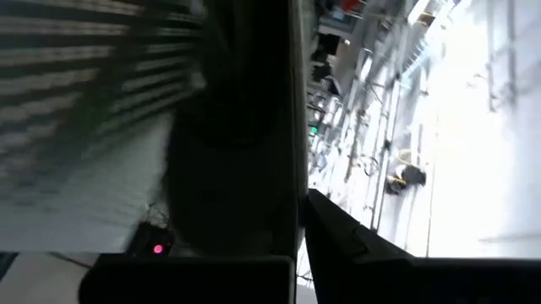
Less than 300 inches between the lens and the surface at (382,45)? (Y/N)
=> Y
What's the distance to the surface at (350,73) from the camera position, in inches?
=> 203.0 inches
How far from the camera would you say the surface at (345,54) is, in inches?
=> 199.9 inches
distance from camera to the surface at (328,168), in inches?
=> 192.0 inches
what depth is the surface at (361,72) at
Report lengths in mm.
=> 5083 millimetres
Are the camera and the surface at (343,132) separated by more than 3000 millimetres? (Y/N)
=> Y
